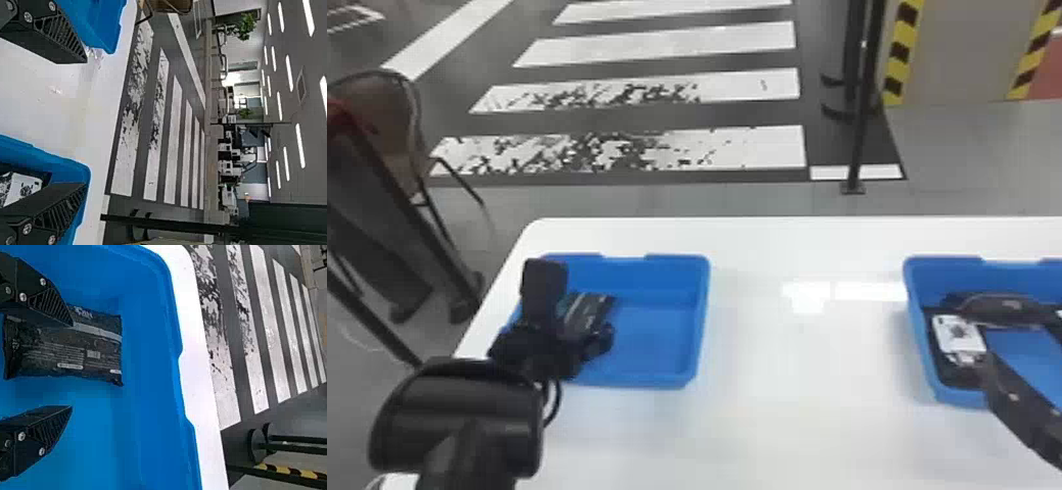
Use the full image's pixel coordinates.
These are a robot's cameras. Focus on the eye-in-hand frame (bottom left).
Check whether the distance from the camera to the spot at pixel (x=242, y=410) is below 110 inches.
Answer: Yep
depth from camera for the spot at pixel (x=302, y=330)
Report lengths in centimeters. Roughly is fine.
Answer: 443
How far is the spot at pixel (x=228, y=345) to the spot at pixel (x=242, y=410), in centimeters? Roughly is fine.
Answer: 64
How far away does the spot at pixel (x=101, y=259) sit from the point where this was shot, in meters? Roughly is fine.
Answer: 0.23
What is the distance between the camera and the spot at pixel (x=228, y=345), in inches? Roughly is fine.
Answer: 86
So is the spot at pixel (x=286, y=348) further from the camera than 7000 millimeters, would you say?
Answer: Nope
